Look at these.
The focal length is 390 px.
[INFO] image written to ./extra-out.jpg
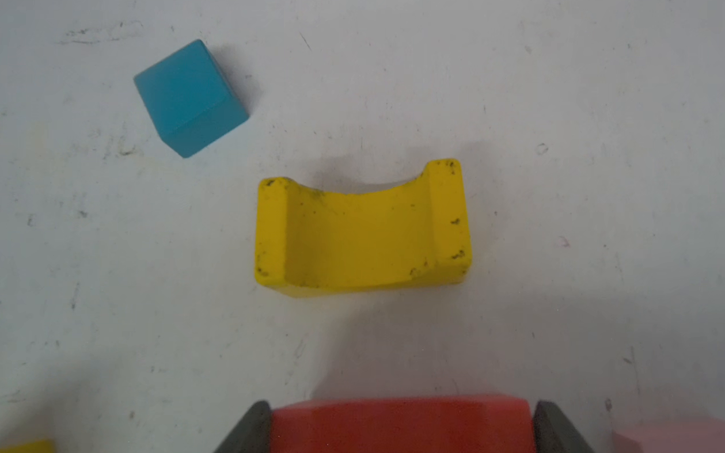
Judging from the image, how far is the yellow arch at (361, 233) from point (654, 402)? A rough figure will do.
As the crow flies, the yellow arch at (361, 233) to point (654, 402) is 0.09 m.

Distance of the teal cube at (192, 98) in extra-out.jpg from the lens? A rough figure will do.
Looking through the camera, the teal cube at (192, 98) in extra-out.jpg is about 0.14 m away.

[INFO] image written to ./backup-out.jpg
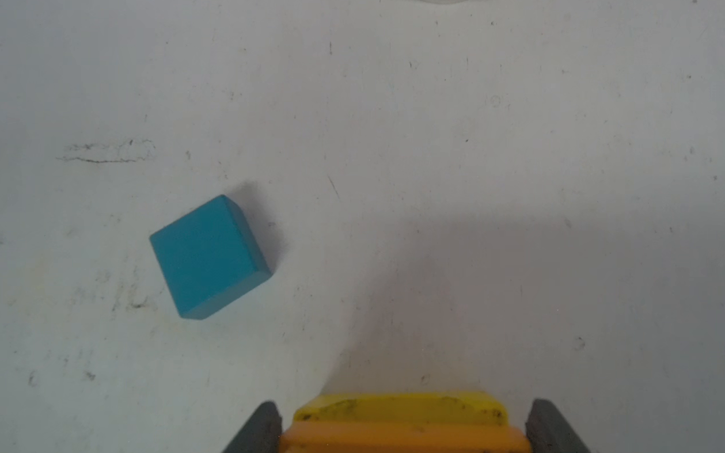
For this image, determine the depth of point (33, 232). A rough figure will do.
The camera sees point (33, 232) at a depth of 0.16 m.

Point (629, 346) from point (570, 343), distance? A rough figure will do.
The real-world distance between point (629, 346) and point (570, 343) is approximately 0.02 m.

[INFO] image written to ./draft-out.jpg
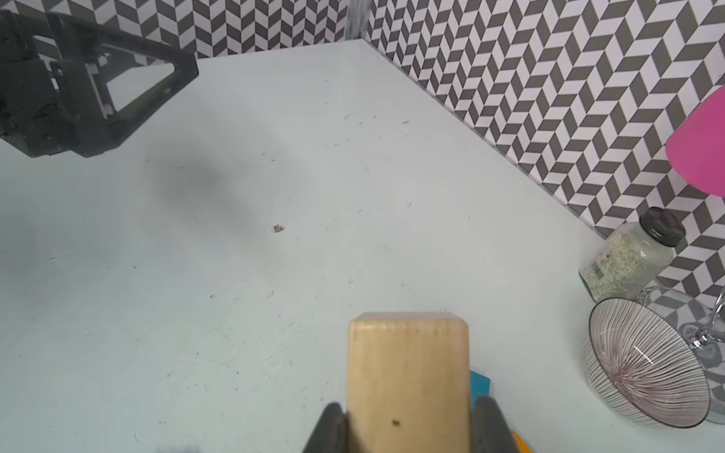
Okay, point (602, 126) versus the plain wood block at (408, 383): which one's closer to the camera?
Of point (602, 126) and the plain wood block at (408, 383), the camera is closer to the plain wood block at (408, 383).

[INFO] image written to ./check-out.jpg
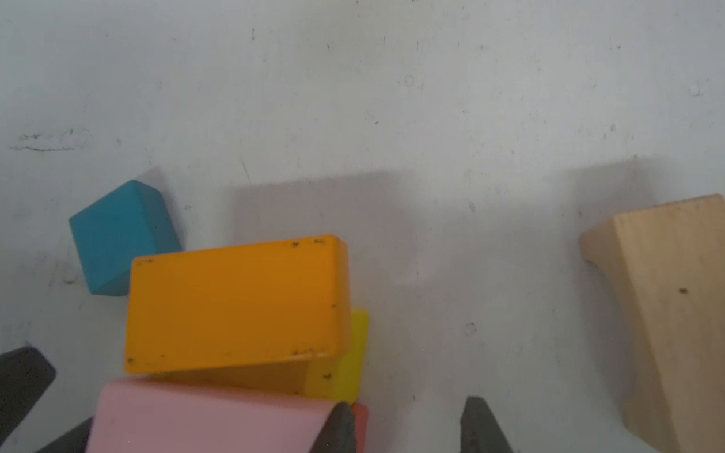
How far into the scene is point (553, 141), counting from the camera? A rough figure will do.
From where the picture was taken, point (553, 141) is about 0.13 m away.

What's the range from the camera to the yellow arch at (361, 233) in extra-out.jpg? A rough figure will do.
The distance between the lens and the yellow arch at (361, 233) in extra-out.jpg is 0.12 m.

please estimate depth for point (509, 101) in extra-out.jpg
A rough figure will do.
In camera coordinates, point (509, 101) in extra-out.jpg has a depth of 0.14 m.

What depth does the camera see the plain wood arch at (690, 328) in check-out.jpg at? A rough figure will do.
The z-distance from the camera to the plain wood arch at (690, 328) in check-out.jpg is 0.09 m.

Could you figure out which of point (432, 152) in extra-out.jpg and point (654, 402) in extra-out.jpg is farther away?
For point (432, 152) in extra-out.jpg versus point (654, 402) in extra-out.jpg, the deeper object is point (432, 152) in extra-out.jpg.

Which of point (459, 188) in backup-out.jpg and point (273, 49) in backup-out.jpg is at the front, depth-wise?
Comparing point (459, 188) in backup-out.jpg with point (273, 49) in backup-out.jpg, the nearer to the camera is point (459, 188) in backup-out.jpg.

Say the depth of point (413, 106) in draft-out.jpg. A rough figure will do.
Looking through the camera, point (413, 106) in draft-out.jpg is about 0.64 m away.

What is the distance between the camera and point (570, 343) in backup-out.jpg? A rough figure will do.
The photo places point (570, 343) in backup-out.jpg at a depth of 0.13 m.

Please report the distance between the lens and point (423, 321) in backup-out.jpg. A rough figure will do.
The camera is separated from point (423, 321) in backup-out.jpg by 0.13 m.

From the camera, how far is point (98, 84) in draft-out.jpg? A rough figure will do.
Looking through the camera, point (98, 84) in draft-out.jpg is about 0.24 m away.

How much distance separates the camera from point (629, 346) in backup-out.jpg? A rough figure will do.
Point (629, 346) in backup-out.jpg sits 0.12 m from the camera.

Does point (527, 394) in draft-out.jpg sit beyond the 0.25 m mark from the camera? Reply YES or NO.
YES

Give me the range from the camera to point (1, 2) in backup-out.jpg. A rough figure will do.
Point (1, 2) in backup-out.jpg sits 0.20 m from the camera.

